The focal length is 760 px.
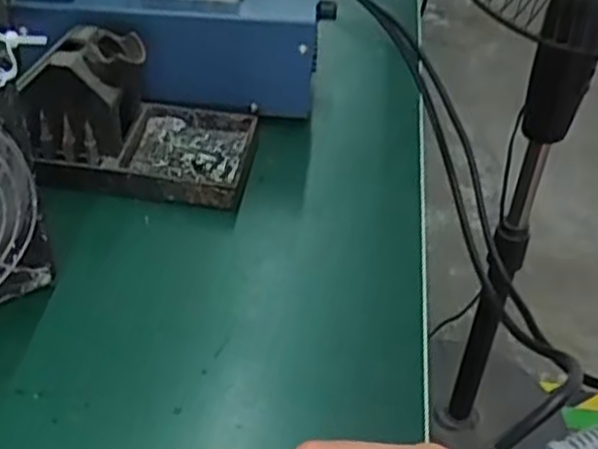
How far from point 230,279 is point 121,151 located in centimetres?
10.7

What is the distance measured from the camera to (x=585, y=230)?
5.698 feet

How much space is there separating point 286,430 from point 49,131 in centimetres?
21.5

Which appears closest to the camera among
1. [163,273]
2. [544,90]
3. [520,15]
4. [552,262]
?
[163,273]

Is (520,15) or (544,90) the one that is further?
(544,90)

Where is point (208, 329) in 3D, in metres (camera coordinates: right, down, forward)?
(-0.043, 0.050, 0.357)

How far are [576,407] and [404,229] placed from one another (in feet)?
3.401

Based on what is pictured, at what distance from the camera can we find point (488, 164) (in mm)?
1892

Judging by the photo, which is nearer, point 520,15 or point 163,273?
point 163,273

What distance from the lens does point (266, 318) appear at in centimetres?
36.8

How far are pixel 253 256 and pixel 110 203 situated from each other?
0.289 ft

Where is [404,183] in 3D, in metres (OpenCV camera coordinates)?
(0.063, -0.024, 0.472)

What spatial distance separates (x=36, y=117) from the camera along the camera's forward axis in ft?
1.360

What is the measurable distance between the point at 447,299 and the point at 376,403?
1.317m

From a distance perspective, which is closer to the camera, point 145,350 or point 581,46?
point 145,350

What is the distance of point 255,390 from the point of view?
0.333 meters

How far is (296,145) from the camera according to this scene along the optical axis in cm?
47.9

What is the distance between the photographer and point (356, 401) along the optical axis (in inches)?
13.27

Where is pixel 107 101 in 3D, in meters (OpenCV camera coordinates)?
(-0.103, -0.065, 0.413)

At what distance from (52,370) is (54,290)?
0.051 metres

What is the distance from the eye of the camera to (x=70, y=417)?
12.26 inches

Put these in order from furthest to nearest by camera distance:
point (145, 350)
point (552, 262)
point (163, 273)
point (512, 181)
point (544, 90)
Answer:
1. point (552, 262)
2. point (512, 181)
3. point (544, 90)
4. point (163, 273)
5. point (145, 350)

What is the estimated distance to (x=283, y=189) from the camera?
1.500 ft
